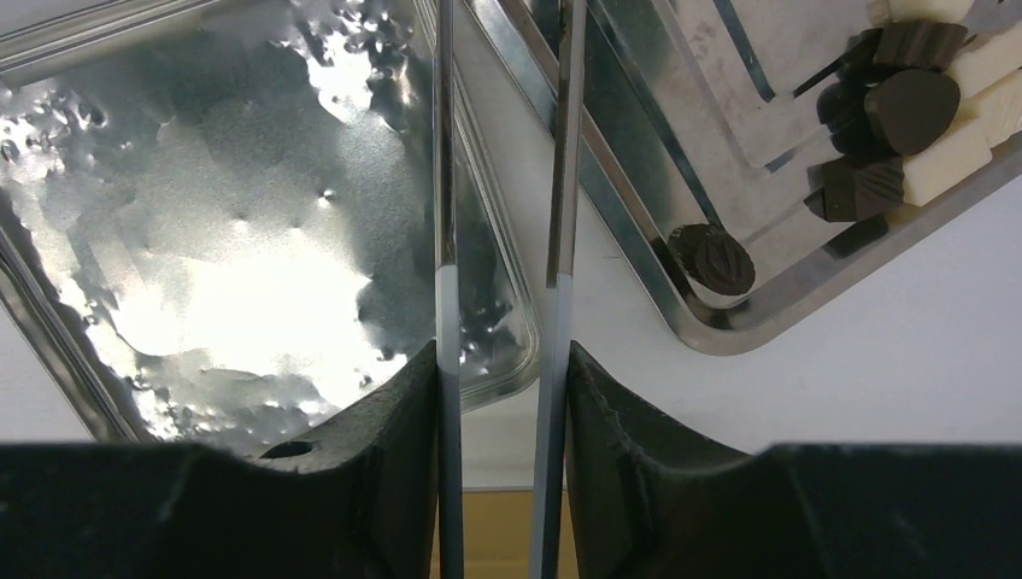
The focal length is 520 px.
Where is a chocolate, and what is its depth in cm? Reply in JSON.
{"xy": [711, 253], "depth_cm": 21.5}
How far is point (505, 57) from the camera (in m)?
0.192
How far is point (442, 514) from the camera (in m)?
0.122
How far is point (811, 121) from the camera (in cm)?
22.0
